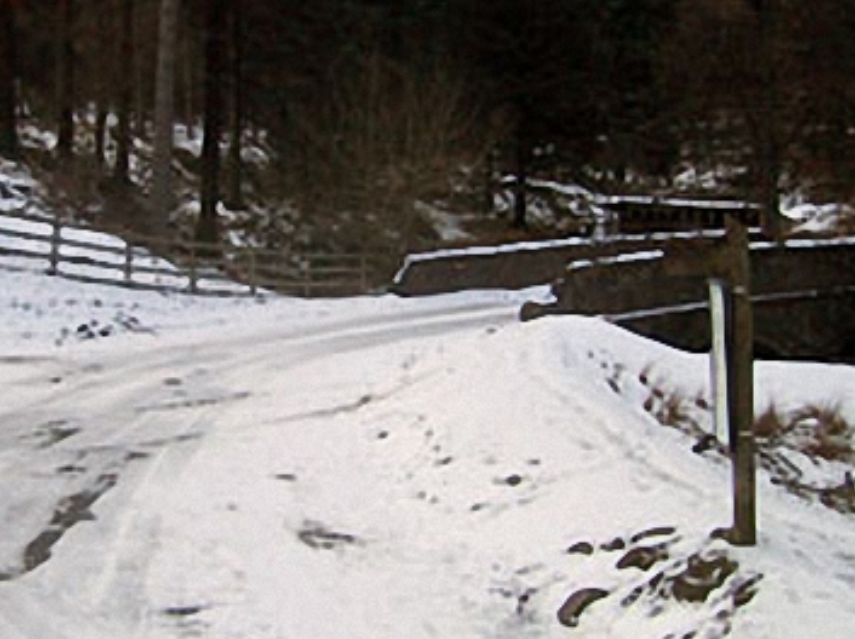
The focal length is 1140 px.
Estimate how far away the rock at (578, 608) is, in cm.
532.4
